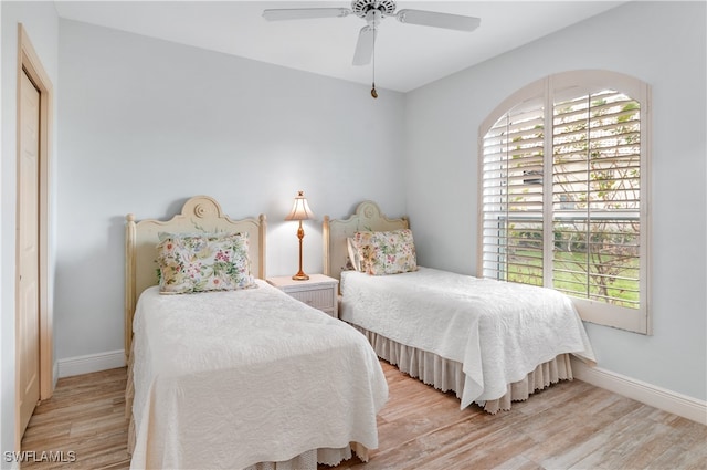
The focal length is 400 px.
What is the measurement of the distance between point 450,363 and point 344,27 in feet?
8.40

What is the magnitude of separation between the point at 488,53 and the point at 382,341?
2.65 metres

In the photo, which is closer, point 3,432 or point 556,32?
point 3,432

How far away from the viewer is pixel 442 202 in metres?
4.13

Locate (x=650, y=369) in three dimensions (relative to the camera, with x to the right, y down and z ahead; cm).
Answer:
(192, 87, 256)

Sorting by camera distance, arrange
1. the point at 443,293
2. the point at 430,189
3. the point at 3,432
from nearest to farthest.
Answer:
the point at 3,432 → the point at 443,293 → the point at 430,189

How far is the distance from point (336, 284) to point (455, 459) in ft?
6.25

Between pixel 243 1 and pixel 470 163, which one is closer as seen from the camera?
pixel 243 1

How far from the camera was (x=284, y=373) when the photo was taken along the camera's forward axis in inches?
67.4

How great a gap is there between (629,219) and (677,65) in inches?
38.0

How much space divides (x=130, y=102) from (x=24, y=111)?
105 cm

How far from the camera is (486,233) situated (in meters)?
3.64

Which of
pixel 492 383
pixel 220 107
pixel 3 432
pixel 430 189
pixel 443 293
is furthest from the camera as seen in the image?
pixel 430 189

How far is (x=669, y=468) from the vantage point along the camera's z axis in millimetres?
1932

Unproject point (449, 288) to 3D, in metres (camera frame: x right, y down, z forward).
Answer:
(0.74, 0.41, 3.08)

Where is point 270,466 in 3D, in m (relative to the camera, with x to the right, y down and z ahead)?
(-0.37, 1.01, 1.74)

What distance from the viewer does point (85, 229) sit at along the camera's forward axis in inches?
118

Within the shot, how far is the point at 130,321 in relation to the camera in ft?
10.2

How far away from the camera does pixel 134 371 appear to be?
7.48ft

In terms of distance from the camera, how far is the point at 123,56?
311cm

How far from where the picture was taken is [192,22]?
2949mm

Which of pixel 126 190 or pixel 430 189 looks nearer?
pixel 126 190

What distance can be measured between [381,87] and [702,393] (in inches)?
147
